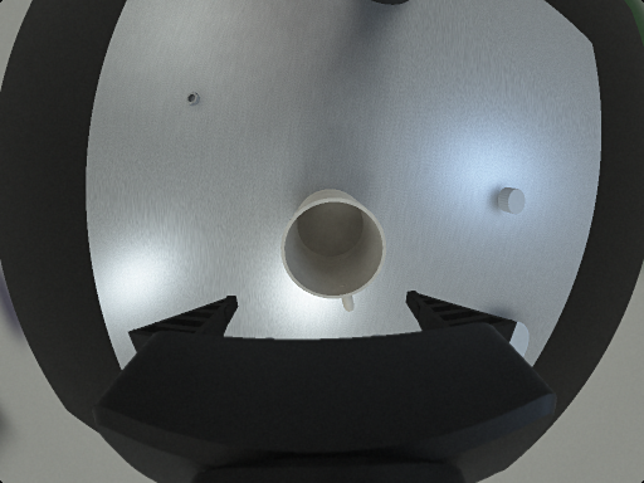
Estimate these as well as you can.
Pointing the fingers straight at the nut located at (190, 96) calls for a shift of 16.3 centimeters to the left and 17.8 centimeters up.
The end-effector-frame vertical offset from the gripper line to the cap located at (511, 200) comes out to 5.1 centimeters up.
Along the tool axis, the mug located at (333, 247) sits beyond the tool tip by 16.4 centimeters.
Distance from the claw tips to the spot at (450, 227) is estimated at 23.8 centimeters.
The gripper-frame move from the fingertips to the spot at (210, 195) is 13.6 centimeters to the left, 4.7 centimeters up and 17.1 centimeters forward.
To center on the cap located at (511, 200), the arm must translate right.
